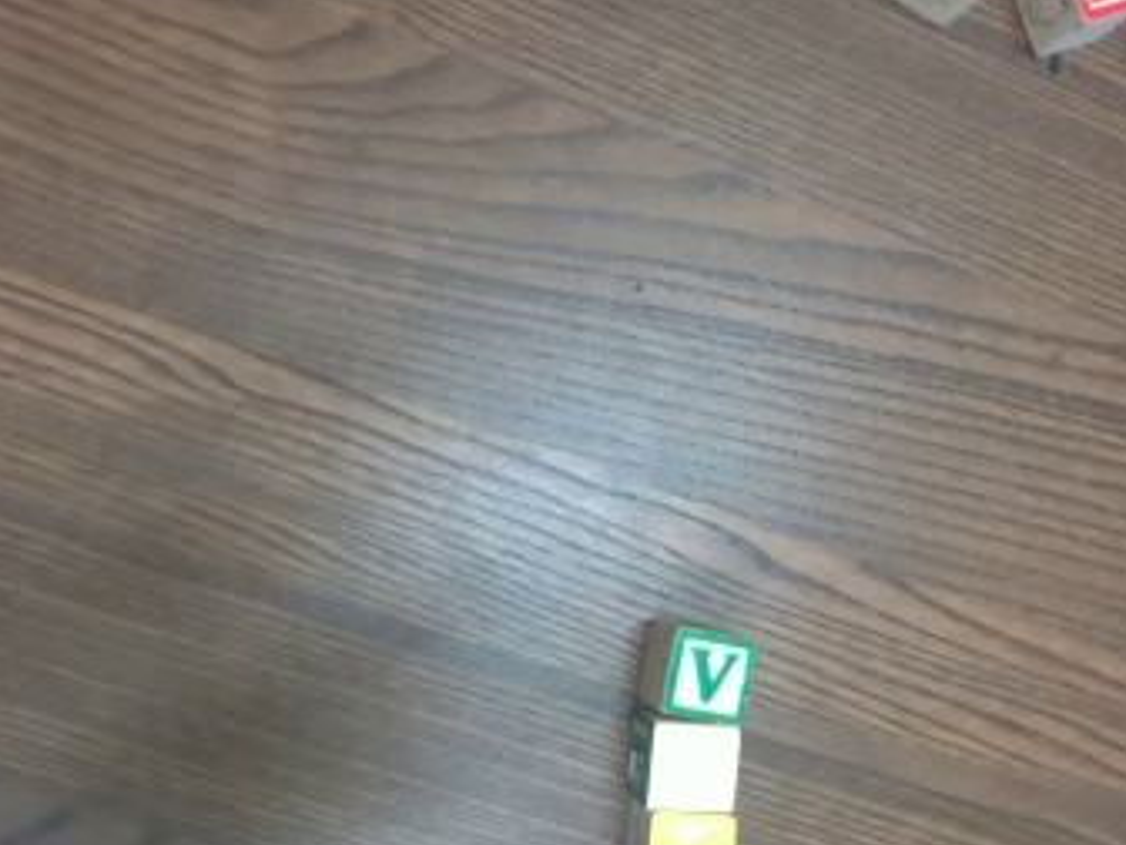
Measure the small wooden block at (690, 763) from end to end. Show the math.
Physical size ≈ 3.7 cm
Edges: (630, 757), (739, 769)
Size in the image = √((739 - 630)² + (769 - 757)²) = 110 px
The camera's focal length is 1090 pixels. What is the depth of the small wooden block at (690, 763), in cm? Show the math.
Distance = focal length × physical size / size in the image = 1090 × 3.7 / 110 = 36.7 cm
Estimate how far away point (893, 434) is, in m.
0.410
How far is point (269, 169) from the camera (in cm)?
36.7
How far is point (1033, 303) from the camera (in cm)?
42.1
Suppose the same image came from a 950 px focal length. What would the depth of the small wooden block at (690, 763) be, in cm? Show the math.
Distance = focal length × physical size / size in the image = 950 × 3.7 / 110 = 32.0 cm
